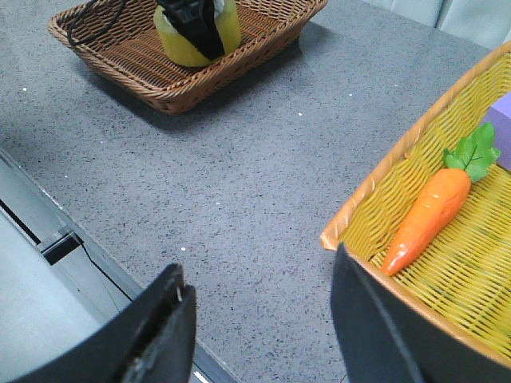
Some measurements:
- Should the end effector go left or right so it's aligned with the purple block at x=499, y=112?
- right
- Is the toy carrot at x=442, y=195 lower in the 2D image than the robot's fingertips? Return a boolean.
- false
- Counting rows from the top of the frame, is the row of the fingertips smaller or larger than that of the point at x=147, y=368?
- smaller
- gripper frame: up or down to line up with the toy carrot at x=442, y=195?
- down
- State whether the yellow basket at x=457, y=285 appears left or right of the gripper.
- right
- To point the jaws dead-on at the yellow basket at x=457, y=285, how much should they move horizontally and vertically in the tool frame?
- 6.9 inches to the right / 5.4 inches down
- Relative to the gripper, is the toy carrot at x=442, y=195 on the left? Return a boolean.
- false
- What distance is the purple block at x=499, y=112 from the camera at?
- 16.1 inches
